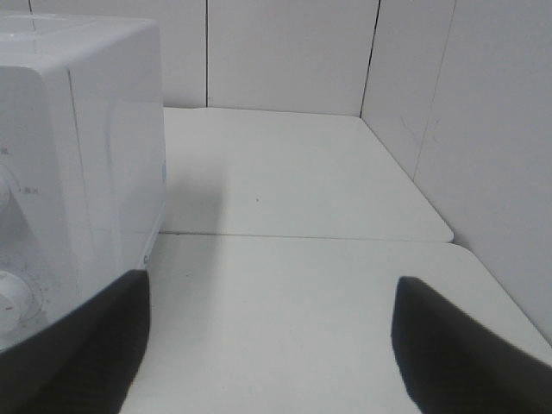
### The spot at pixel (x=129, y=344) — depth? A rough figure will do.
10 cm.

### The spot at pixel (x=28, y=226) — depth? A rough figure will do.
25 cm.

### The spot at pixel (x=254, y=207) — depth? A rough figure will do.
62 cm.

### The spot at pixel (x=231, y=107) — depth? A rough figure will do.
103 cm.

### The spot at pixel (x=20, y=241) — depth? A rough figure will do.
25 cm.

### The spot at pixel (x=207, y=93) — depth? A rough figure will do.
98 cm.

